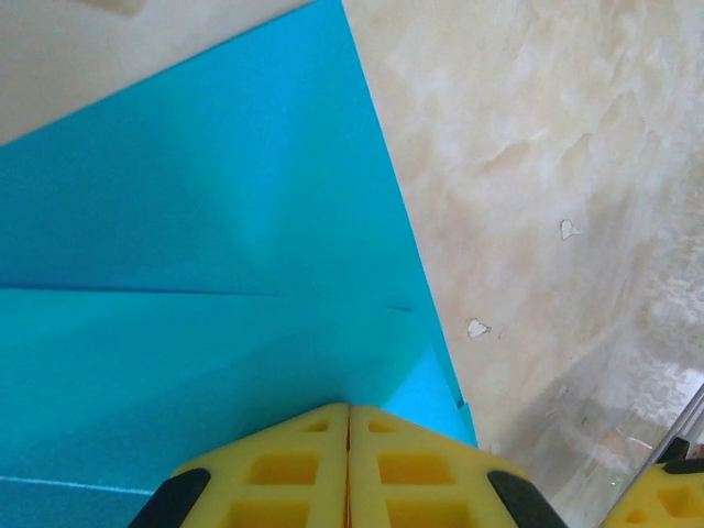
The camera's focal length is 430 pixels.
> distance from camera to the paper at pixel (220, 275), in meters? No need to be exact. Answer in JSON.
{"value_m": 0.07}
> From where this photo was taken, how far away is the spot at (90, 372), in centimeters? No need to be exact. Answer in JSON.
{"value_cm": 6}
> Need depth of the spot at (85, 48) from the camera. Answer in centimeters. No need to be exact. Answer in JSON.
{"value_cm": 5}
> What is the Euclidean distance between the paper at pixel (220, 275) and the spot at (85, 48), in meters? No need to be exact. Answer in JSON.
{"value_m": 0.03}
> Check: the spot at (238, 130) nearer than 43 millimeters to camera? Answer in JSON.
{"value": false}
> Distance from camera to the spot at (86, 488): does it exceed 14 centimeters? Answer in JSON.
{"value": false}
